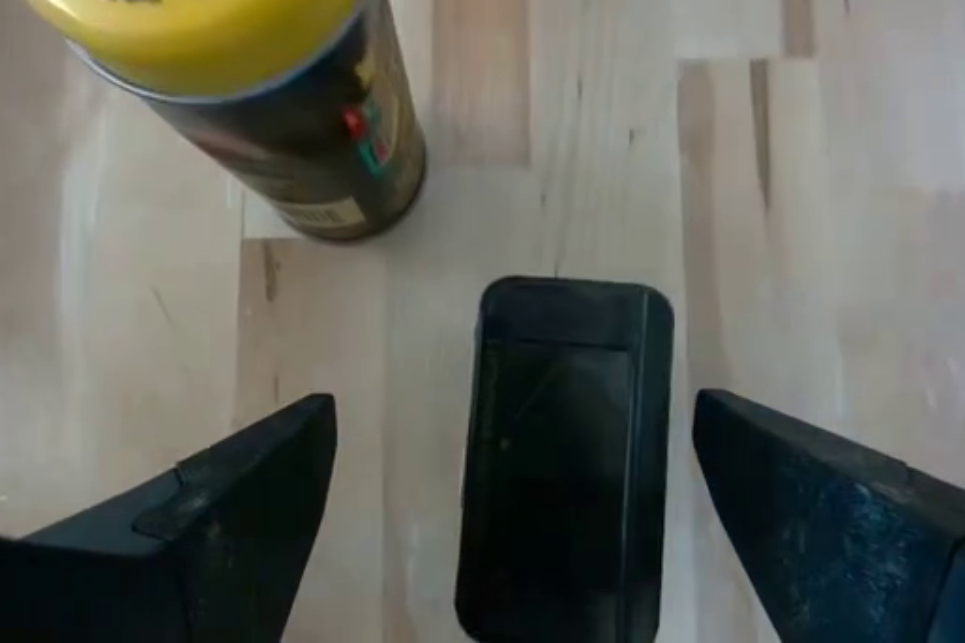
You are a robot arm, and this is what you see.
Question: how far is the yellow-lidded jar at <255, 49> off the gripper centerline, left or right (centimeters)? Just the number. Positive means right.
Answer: -3.6

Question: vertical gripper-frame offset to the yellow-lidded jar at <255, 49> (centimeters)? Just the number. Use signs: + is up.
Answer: 6.1

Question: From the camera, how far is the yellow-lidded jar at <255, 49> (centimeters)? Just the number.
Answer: 7.9

